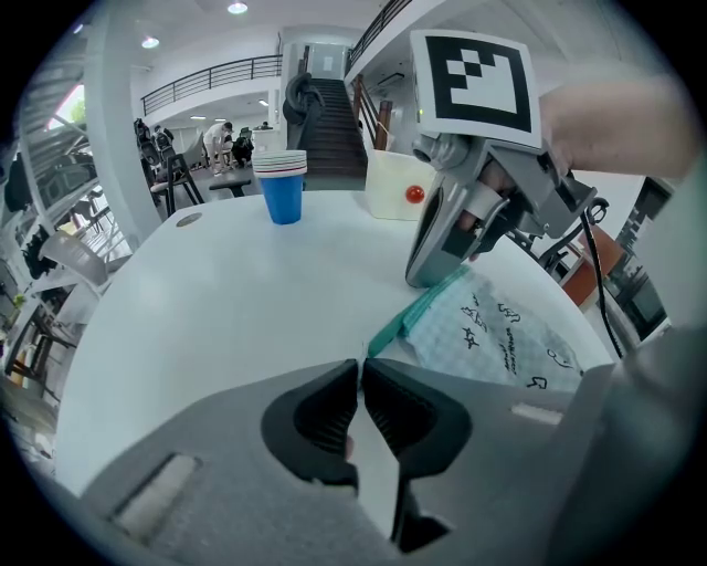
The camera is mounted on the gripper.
Distance from camera to the spot at pixel (x=259, y=220): does it exceed 160mm?
Yes.
Estimate the camera's range to the spot at pixel (x=461, y=348).
Approximately 106mm.
I need to know which is nearer the camera, the spot at pixel (x=356, y=159) or the spot at pixel (x=443, y=241).
The spot at pixel (x=443, y=241).
The spot at pixel (x=232, y=324) or the spot at pixel (x=331, y=251), farther from camera?
The spot at pixel (x=331, y=251).
Looking at this photo, what's the depth of the spot at pixel (x=343, y=155)?
Approximately 2658mm.
